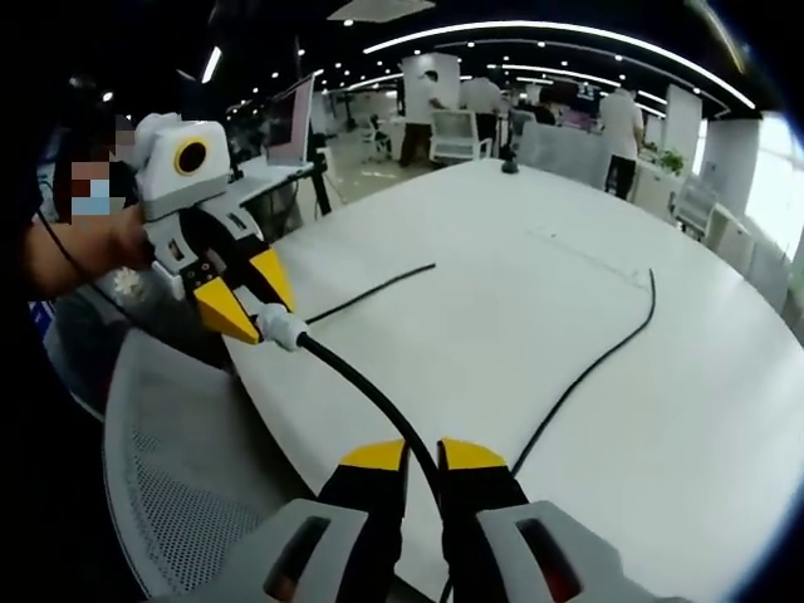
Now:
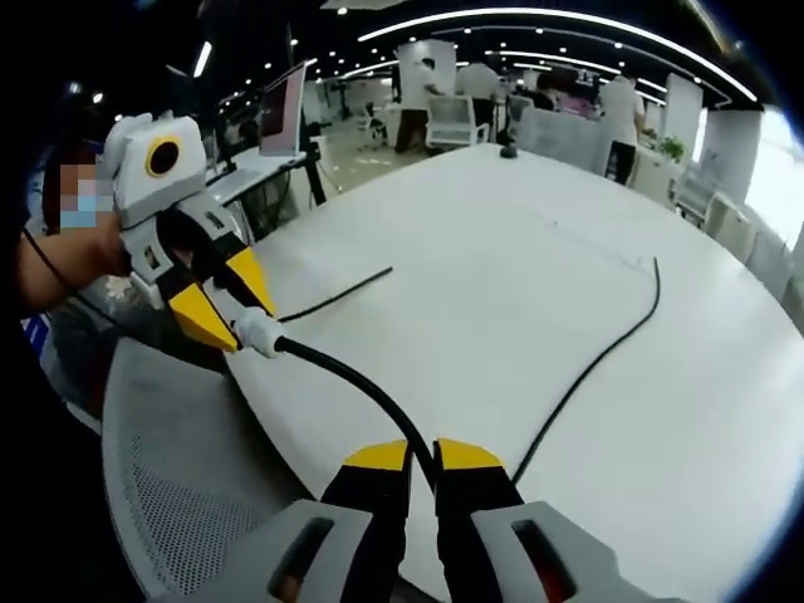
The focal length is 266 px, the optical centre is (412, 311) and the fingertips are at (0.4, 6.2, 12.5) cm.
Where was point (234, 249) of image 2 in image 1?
[257, 249]
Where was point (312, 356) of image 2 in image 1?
[323, 355]
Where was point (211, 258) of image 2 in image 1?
[234, 255]
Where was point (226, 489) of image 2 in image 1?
[228, 486]
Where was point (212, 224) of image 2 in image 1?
[235, 225]
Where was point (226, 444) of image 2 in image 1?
[229, 441]
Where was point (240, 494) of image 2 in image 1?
[241, 492]
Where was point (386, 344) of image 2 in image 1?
[391, 349]
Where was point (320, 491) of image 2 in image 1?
[318, 490]
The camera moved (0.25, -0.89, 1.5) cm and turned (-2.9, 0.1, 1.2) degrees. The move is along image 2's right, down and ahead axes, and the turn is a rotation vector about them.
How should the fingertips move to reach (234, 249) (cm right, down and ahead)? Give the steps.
In image 1: (257, 249)
Lens distortion: too large to triangulate
Estimated depth ≈ 13.6 cm
Right of the camera ≈ -11.2 cm
Down from the camera ≈ -3.9 cm
Offset = (right, down, depth) − fingertips = (-11.2, -3.9, 13.6) − (0.4, 6.2, 12.5) = (-11.6, -10.1, 1.1) cm
Would closing now pinch that exact spot? no
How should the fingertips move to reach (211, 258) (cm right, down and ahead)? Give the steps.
In image 1: (234, 255)
Lens distortion: too large to triangulate
Estimated depth ≈ 13.2 cm
Right of the camera ≈ -12.9 cm
Down from the camera ≈ -3.4 cm
Offset = (right, down, depth) − fingertips = (-12.9, -3.4, 13.2) − (0.4, 6.2, 12.5) = (-13.3, -9.6, 0.7) cm
Would closing now pinch that exact spot? no
